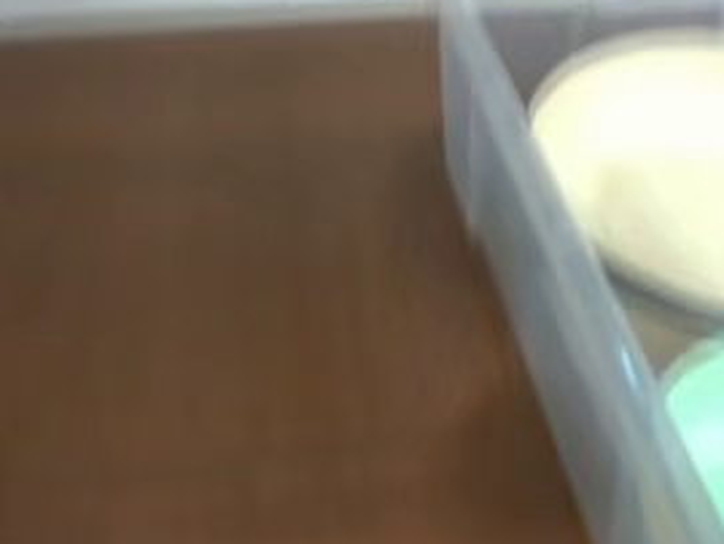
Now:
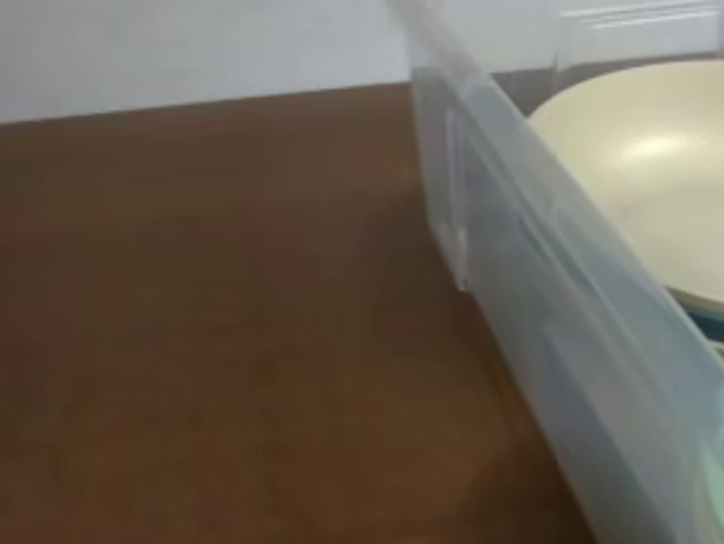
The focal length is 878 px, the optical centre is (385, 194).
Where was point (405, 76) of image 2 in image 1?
[433, 11]
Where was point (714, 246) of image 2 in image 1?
[689, 212]
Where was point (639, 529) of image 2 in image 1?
[595, 462]
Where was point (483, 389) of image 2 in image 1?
[481, 324]
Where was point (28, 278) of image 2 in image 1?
[90, 191]
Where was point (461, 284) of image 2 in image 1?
[471, 226]
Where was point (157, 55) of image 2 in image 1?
out of view
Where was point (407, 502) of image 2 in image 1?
[415, 417]
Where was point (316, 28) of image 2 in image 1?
out of view
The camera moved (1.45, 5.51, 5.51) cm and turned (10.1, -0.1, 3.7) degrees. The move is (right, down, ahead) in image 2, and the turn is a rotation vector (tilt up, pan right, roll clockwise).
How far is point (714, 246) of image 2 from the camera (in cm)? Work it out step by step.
Same point in image 1: (689, 212)
Lens distortion: small
Without the rotation = (689, 212) rotated by (-10.1, 0.1, -3.7) degrees = (702, 349)
Disparity in y = 349 - 246 = 103 px
Pixels from centre = 349 - 194 = 155 px
Depth = (focal length * move down - pixels from centre * move ahead) / disparity = (878 * 5.51 - 155 * 5.51) / 103 = (4837.78 - 854.05) / 103 = 3983.73 / 103 = 38.7 cm
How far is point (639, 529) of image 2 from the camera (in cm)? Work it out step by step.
Same point in image 1: (595, 462)
Lens distortion: small
Without the rotation = (595, 462) rotated by (-10.1, 0.1, -3.7) degrees = (635, 627)
Disparity in y = 627 - 529 = 98 px
Pixels from centre = 627 - 194 = 433 px
Depth = (focal length * move down - pixels from centre * move ahead) / disparity = (878 * 5.51 - 433 * 5.51) / 98 = (4837.78 - 2385.83) / 98 = 2451.95 / 98 = 25.0 cm
